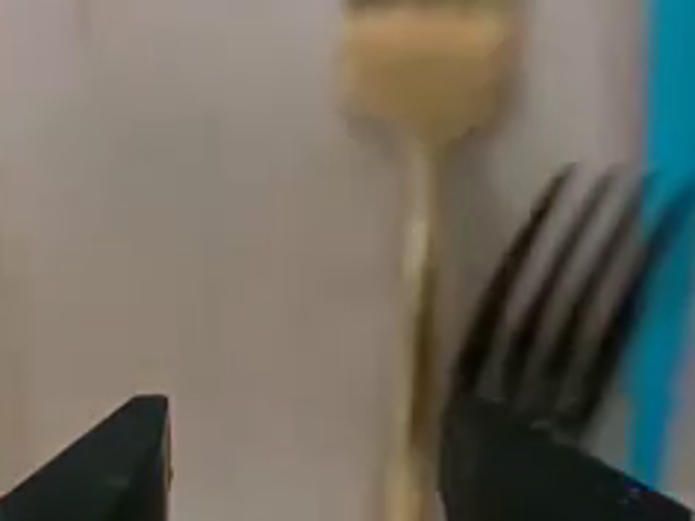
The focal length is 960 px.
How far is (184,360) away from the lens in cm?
13.9

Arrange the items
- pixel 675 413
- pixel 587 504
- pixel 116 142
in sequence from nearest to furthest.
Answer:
pixel 587 504 → pixel 116 142 → pixel 675 413

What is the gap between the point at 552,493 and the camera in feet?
0.270

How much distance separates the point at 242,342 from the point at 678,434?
7.0 cm

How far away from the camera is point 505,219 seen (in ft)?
0.478

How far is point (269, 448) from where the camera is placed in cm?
14.2

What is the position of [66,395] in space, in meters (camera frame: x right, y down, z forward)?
(-0.041, 0.020, 0.136)

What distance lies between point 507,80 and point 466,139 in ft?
0.034

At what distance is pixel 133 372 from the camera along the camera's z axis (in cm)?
13.7

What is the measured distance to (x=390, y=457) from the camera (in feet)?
0.480

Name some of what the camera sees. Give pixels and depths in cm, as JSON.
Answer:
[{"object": "gold fork", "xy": [416, 181], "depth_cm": 14.2}, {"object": "dark fork", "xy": [569, 289], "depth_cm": 14.9}]

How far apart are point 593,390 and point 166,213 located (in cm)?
7.0

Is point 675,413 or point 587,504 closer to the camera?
point 587,504

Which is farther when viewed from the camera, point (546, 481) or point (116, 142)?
point (116, 142)

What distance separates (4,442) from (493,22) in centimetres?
9.4

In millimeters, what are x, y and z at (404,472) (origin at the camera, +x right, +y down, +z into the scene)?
(8, 32, 147)

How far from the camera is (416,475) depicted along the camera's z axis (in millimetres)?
147

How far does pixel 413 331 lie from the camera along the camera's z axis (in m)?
0.145
